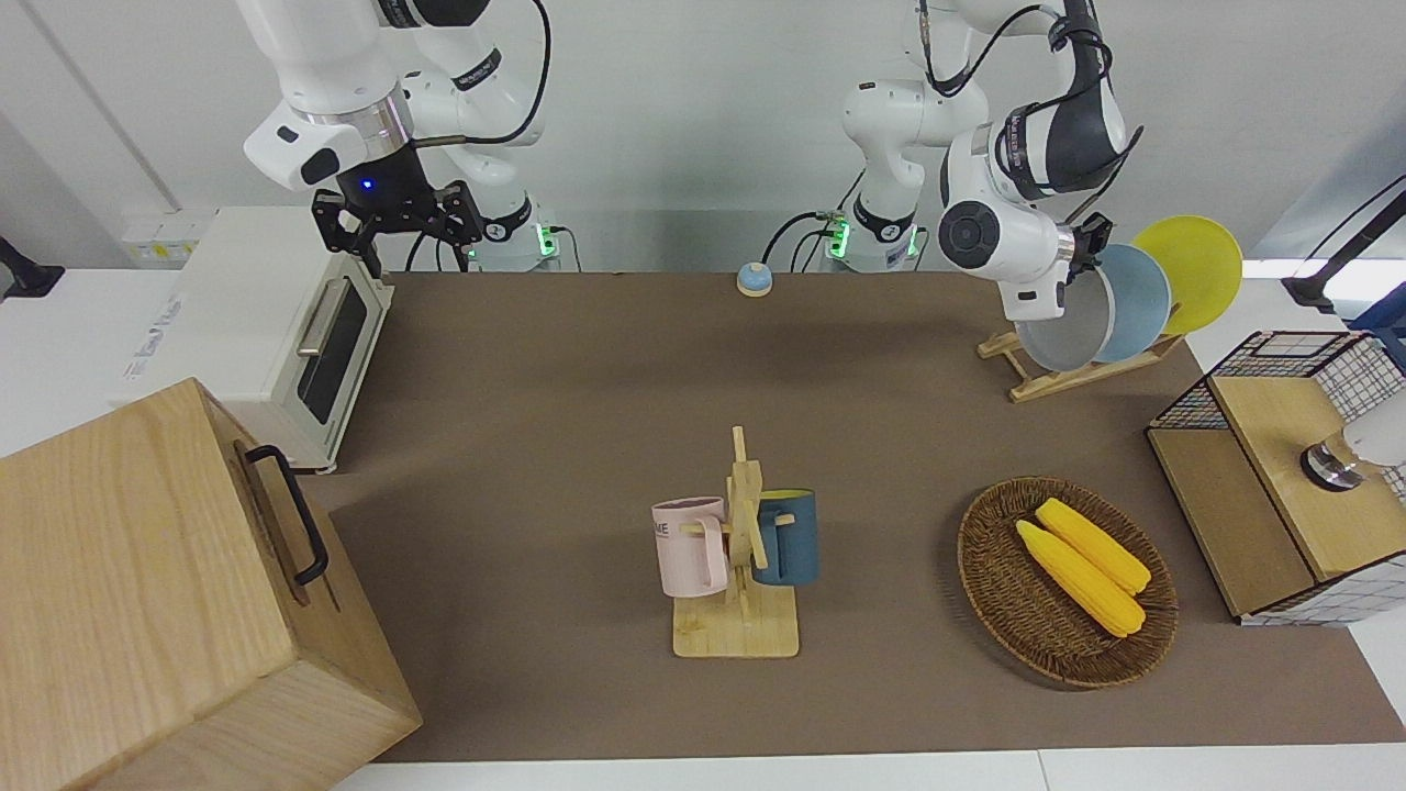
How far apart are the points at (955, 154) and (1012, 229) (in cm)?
12.0
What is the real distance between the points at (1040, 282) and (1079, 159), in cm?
17.0
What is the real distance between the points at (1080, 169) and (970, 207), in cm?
10.6
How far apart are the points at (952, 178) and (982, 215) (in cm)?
7.9
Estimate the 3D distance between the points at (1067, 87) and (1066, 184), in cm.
9.7
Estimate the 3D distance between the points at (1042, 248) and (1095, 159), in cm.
11.4
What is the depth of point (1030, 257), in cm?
74.2
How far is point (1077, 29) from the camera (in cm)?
69.4
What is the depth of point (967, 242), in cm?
72.3
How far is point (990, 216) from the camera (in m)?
0.701
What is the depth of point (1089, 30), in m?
0.692
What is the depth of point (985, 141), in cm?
73.4
